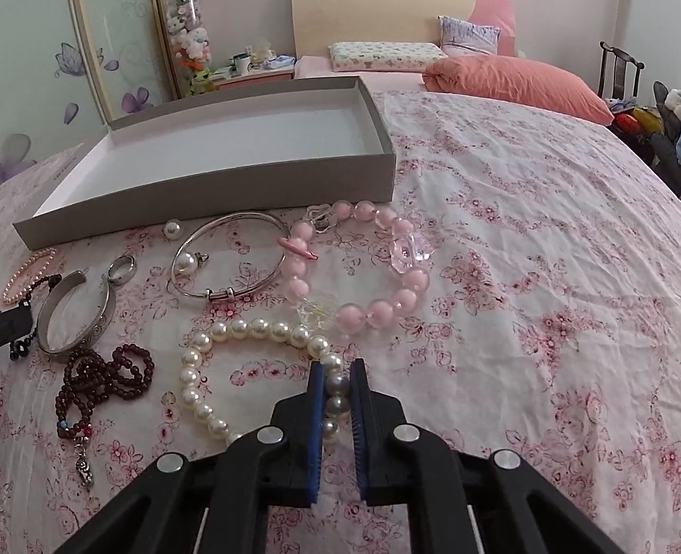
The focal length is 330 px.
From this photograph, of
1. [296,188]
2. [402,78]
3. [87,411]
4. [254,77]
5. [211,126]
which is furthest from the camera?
[254,77]

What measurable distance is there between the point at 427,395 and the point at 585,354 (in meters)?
0.086

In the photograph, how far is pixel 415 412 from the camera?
0.380ft

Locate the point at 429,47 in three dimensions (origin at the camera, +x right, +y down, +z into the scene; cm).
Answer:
(53.1, -136.6, 154.1)

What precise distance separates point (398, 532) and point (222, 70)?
2.197 m

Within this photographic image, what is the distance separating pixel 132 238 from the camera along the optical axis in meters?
0.194

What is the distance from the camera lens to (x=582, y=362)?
4.75 inches

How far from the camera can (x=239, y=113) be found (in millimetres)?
322

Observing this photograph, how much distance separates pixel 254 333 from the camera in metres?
0.140

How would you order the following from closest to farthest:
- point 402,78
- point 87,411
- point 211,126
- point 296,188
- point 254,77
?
point 87,411 < point 296,188 < point 211,126 < point 402,78 < point 254,77

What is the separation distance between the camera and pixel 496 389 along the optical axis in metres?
0.118

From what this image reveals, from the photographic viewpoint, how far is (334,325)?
143 mm

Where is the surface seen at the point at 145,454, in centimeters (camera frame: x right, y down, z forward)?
(-8.1, 7.2, 10.3)

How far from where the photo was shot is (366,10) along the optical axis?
1.515 metres

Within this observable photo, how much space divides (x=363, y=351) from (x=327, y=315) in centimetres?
2.4

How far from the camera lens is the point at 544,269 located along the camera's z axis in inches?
6.36

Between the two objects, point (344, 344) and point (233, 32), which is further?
point (233, 32)

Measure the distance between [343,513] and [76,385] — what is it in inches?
5.37

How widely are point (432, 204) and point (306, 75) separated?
1.616m

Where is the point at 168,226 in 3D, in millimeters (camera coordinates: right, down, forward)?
(-108, -33, 183)

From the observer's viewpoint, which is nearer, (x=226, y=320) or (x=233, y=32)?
(x=226, y=320)

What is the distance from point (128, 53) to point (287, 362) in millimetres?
2018

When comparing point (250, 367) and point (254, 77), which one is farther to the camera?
point (254, 77)
